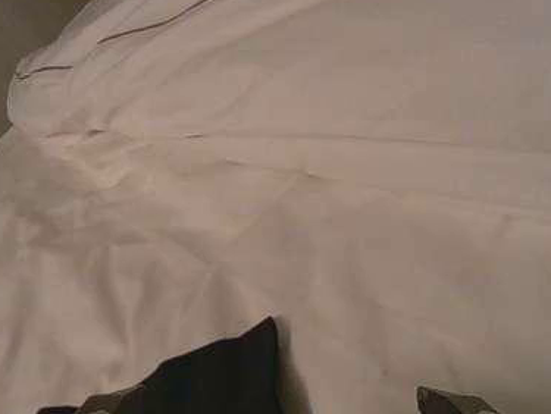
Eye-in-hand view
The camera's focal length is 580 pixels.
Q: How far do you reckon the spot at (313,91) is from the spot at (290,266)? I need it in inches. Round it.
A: 4
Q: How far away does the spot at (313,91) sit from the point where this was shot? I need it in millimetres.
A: 365
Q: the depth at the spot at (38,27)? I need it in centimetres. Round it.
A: 319
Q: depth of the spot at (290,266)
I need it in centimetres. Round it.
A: 35
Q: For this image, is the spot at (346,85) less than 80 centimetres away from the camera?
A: Yes
